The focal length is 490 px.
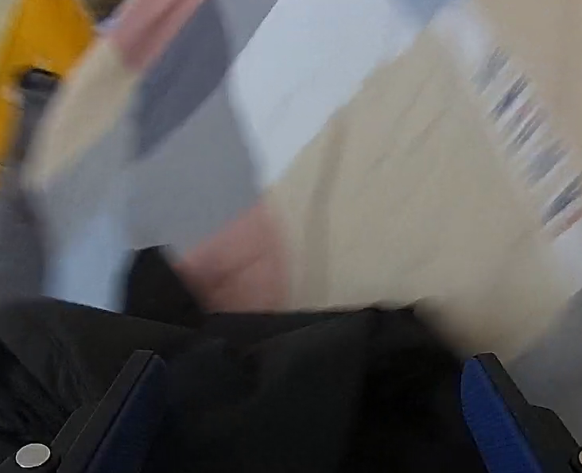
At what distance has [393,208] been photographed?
0.307 m

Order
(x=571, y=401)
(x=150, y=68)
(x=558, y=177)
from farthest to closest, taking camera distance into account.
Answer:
(x=150, y=68) → (x=558, y=177) → (x=571, y=401)

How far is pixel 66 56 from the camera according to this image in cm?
83.5

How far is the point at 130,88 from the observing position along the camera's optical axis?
645mm

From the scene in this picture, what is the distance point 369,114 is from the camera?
344 mm

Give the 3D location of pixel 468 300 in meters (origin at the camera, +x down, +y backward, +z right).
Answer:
(0.035, -0.250, 0.096)

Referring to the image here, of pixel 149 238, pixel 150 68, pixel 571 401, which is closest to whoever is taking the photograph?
pixel 571 401

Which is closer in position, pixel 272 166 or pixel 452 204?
pixel 452 204

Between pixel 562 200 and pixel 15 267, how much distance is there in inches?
26.59

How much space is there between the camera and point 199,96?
0.512 m

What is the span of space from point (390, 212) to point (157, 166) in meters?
0.309

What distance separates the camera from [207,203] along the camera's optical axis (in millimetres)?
445

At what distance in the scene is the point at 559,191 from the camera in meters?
0.231

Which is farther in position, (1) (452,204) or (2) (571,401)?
(1) (452,204)

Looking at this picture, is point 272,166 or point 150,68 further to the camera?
point 150,68

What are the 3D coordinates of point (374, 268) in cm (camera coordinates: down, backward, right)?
(2.0, -30.4, 5.2)

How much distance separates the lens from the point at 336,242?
33.3 centimetres

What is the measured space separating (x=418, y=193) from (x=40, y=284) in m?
0.547

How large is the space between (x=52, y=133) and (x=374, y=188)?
1.979 feet

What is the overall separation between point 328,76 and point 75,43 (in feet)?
2.282

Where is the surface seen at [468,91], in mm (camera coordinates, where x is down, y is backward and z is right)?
(-96, -297, 116)

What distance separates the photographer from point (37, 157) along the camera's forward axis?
2.409 feet

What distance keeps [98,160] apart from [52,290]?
19.2 cm
